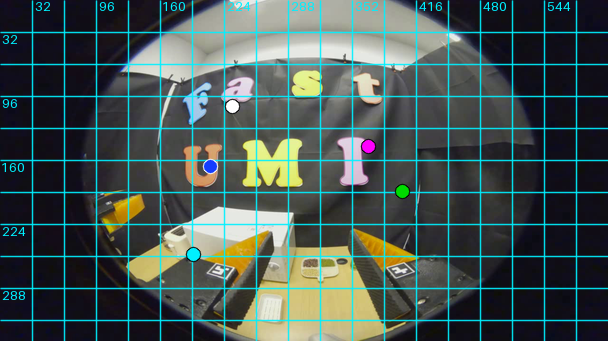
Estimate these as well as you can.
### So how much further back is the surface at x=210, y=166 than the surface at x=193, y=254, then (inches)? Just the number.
15.2

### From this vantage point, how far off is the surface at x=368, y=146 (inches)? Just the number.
31.9

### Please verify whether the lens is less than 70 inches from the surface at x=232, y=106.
yes

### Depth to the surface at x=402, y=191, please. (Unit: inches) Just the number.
31.5

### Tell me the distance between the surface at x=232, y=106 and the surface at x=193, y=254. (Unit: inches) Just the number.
37.1

